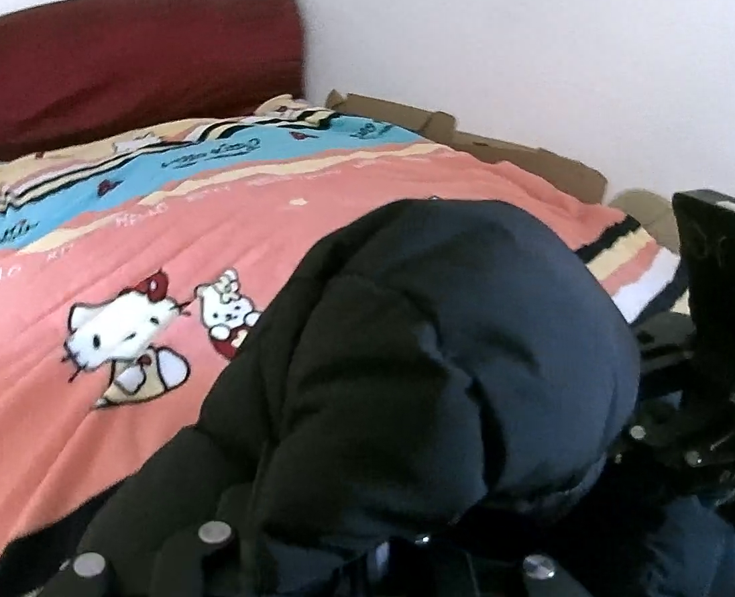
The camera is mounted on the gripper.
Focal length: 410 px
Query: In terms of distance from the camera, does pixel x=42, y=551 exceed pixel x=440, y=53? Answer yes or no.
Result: no
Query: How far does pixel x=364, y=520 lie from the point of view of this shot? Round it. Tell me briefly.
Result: Maybe 7 cm.
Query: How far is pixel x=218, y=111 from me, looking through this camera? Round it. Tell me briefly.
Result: Depth: 126 cm.
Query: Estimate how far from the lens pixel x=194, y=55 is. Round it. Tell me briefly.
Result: Roughly 111 cm from the viewpoint.
